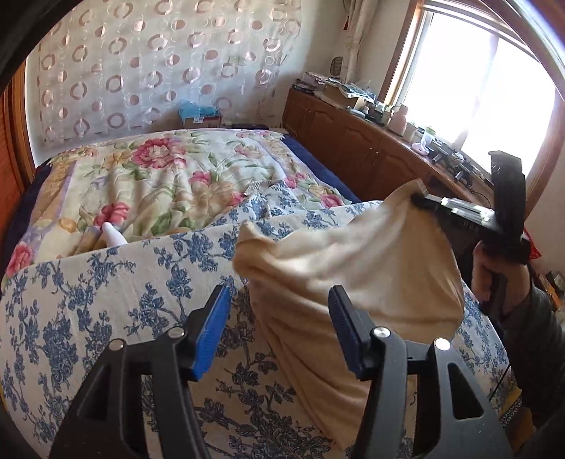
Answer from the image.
- Give me the depth of the flowered quilt at (x=159, y=177).
- 0.68 metres
- Find the depth of the blue-flowered blanket at (x=106, y=282).
- 0.15 metres
- If you stretched a string from the surface at (x=257, y=52) straight to the surface at (x=113, y=291), how long would it be?
- 1.94 metres
- What depth would a depth sensor at the camera report for the wooden cabinet at (x=353, y=148)?
- 1.39 metres
- What is the depth value of the surface at (x=404, y=114)?
- 1.20 metres
- Find the depth of the surface at (x=213, y=386).
- 0.13 metres
- Give me the range from the camera to the surface at (x=127, y=94).
- 1.07 metres
- Which of the surface at (x=324, y=213) and the surface at (x=257, y=52) is at the front, depth-wise?
- the surface at (x=324, y=213)
